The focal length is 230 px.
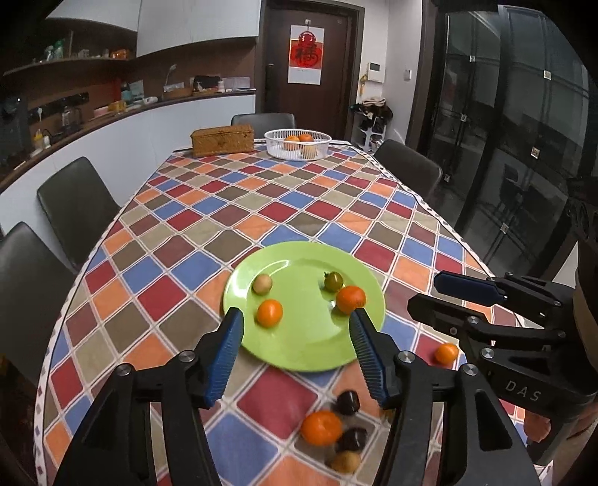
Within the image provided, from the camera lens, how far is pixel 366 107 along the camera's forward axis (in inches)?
68.95

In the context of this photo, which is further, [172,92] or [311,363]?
[172,92]

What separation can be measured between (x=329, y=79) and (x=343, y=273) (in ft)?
7.733

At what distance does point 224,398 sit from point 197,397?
0.190m

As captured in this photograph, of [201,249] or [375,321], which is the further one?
[201,249]

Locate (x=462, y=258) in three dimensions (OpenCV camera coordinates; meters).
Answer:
(0.375, 0.009, 0.419)

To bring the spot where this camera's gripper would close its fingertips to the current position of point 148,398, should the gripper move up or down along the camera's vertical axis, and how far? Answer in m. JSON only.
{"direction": "down", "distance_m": 0.019}

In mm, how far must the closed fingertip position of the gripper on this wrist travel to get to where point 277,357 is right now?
134

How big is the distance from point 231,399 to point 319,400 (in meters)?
0.097

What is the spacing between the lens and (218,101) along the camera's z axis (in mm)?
1456

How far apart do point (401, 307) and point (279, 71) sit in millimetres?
2342

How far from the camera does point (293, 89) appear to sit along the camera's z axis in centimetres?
186.9

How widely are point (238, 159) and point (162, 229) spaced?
0.461 metres

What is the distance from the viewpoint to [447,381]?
0.062 metres

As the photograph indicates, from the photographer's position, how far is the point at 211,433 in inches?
6.88

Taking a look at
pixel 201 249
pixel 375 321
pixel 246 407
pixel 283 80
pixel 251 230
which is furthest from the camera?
pixel 283 80

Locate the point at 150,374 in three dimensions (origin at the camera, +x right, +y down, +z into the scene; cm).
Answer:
(-5.5, 4.6, 6.6)

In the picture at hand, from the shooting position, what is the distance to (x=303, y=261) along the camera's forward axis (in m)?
0.369

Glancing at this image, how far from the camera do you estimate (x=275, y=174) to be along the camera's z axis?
2.203ft

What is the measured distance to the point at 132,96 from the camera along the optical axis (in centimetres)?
133.5

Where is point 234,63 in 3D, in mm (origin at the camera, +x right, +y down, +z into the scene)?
(-545, -1673, 1444)

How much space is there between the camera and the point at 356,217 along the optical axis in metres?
0.507

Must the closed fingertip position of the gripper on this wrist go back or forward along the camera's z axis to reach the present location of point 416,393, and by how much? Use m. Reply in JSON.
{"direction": "back", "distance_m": 0.074}

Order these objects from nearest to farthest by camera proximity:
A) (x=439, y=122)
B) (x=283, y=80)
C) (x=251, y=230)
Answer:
1. (x=251, y=230)
2. (x=439, y=122)
3. (x=283, y=80)

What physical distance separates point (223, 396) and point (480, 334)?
0.245 m

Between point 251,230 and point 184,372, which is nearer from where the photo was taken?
point 184,372

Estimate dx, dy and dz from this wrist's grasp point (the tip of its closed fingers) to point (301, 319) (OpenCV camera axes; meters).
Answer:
(0.006, 0.050, 0.163)
